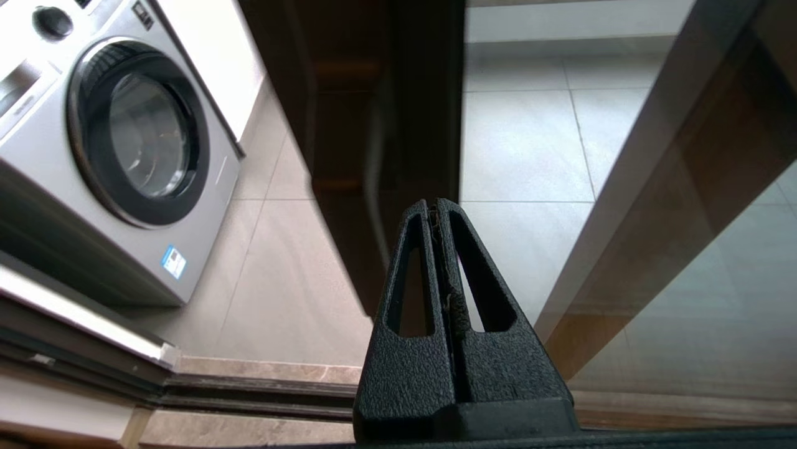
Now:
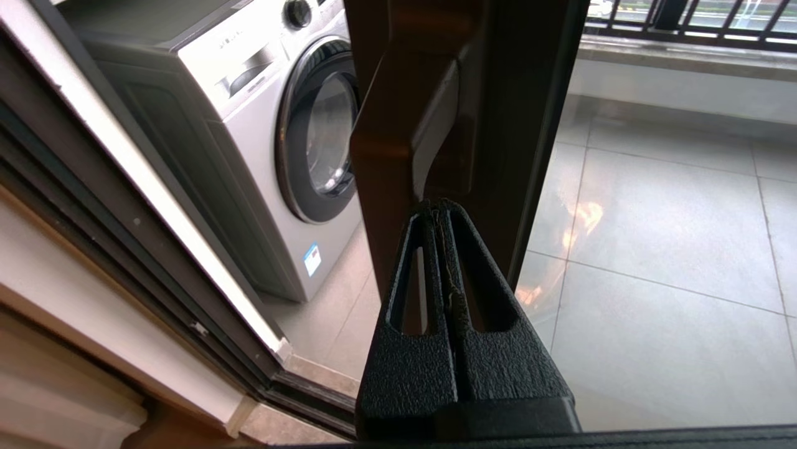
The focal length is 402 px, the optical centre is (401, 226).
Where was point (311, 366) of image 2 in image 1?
[201, 361]
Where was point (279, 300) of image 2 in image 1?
[157, 309]
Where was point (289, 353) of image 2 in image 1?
[177, 356]
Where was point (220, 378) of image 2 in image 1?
[96, 399]
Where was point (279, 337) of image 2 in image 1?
[159, 344]
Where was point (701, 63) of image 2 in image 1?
out of view
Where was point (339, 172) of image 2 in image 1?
[178, 173]
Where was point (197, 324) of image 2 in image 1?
[36, 356]
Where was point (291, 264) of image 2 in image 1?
[148, 273]
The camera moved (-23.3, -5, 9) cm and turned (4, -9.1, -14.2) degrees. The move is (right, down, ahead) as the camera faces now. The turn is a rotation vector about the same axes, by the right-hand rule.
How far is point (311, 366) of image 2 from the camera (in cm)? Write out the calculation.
Same point in image 1: (201, 361)
Lens distortion: small
With the camera's turn undone = (201, 361) rotated by (-4, 9.1, 14.2) degrees = (243, 339)
Shift in x = 243 - 311 = -68 px
Pixels from centre = 243 - 401 = -158 px
Depth = (focal length × move right - pixels from centre × move ahead) / shift = (402 × (-23.3) - (-158) × 9) / (-68) = (-9366.6 - (-1422)) / (-68) = -7944.6 / (-68) = 116.8 cm
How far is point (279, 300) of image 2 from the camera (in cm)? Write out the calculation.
Same point in image 1: (157, 309)
Lens distortion: small
With the camera's turn undone = (157, 309) rotated by (-4, 9.1, 14.2) degrees = (220, 280)
Shift in x = 220 - 279 = -59 px
Pixels from centre = 220 - 401 = -181 px
Depth = (focal length × move right - pixels from centre × move ahead) / shift = (402 × (-23.3) - (-181) × 9) / (-59) = (-9366.6 - (-1629)) / (-59) = -7737.6 / (-59) = 131.1 cm
